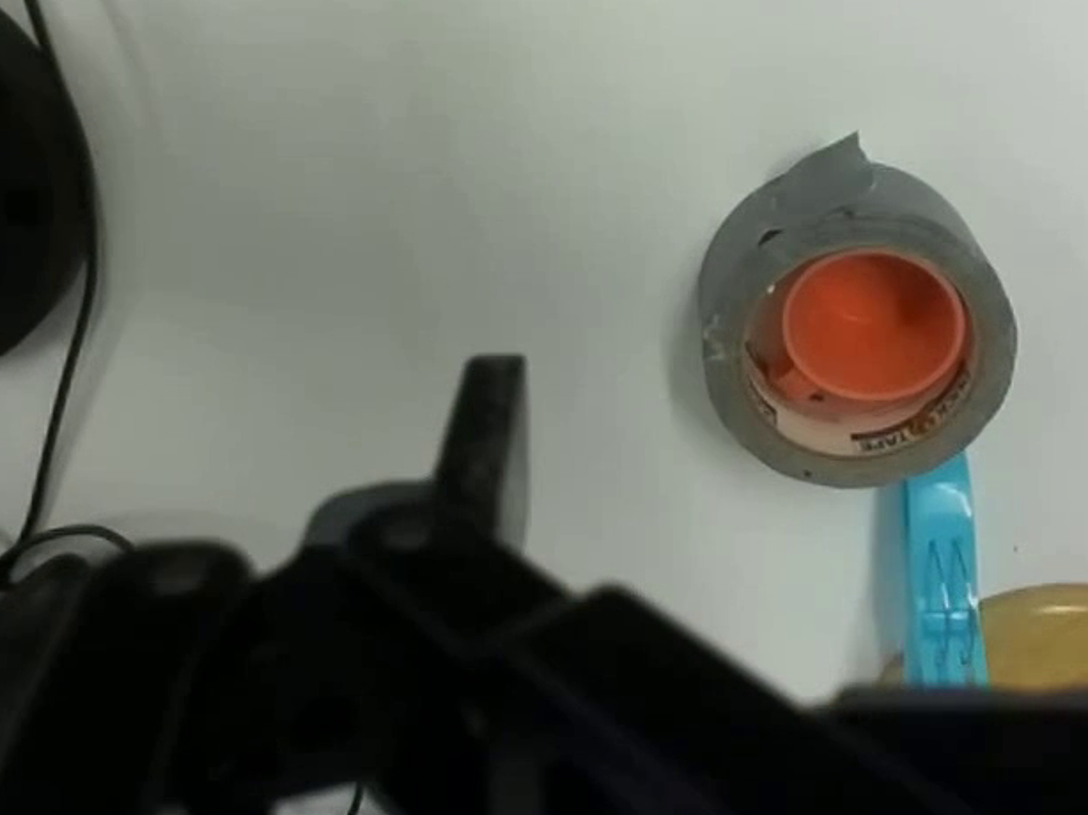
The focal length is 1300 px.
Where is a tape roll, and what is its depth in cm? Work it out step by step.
Pixel: (840, 208)
Opposite edges: (758, 190), (935, 466)
Size in pixels = sqrt((935 - 758)^2 + (466 - 190)^2) = 328 px
Actual size: about 11.1 cm
Distance from the camera = focal length * actual size / size in pixels = 1300 * 11.1 / 328 = 44.0 cm
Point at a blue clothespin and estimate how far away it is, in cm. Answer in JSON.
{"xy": [943, 647], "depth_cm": 46.7}
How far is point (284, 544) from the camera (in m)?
0.523
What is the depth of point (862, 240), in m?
0.409
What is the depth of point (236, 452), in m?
0.507
